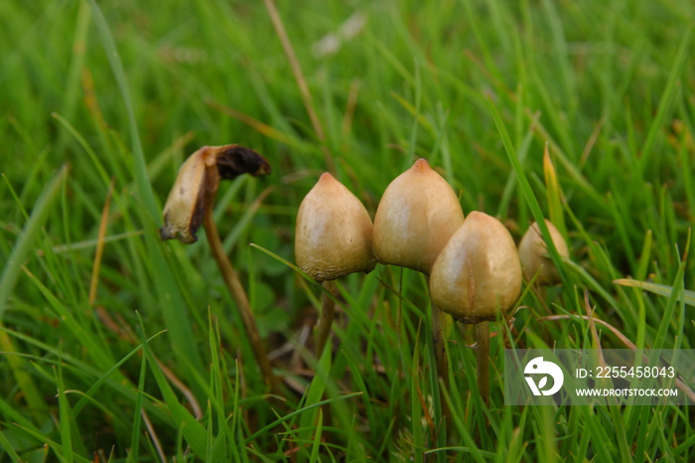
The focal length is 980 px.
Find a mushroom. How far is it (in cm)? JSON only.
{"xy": [201, 212], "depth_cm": 15.6}
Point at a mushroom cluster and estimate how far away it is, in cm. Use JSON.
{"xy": [424, 248], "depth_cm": 13.7}
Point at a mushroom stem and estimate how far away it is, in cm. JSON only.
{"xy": [238, 298], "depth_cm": 16.4}
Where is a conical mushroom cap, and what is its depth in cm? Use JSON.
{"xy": [415, 219], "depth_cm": 13.6}
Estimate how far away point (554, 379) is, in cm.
14.2
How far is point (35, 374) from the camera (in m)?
0.165
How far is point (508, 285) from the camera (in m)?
0.133
